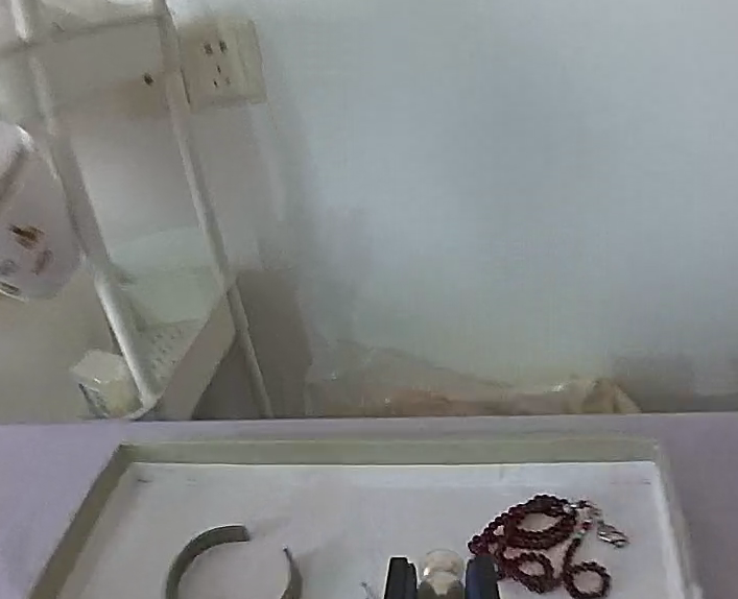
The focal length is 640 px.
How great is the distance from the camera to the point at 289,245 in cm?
73.1

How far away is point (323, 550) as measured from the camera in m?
0.29

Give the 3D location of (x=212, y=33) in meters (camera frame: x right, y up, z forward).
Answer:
(-0.167, 0.282, 0.621)

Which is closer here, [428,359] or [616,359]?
[616,359]

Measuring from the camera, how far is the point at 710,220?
60.7 centimetres

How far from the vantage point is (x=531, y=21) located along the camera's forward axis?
55.8 cm

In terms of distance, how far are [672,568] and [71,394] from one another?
1.814 feet

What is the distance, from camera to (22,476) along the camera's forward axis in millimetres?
381

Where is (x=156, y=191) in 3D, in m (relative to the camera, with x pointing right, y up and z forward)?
(-0.252, 0.134, 0.730)

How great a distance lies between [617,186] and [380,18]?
29.0 cm

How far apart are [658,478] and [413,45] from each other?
0.47 meters

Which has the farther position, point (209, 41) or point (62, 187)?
point (209, 41)

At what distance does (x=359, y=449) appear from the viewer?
0.32m

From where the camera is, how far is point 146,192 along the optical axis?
733 mm

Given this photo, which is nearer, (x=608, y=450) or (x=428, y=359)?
(x=608, y=450)

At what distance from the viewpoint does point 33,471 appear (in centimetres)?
38.3

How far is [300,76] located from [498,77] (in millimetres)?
197

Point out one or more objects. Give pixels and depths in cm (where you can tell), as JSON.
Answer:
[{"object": "dark red bead strand", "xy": [543, 547]}, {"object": "grey open cuff", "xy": [230, 585], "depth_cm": 27.6}]
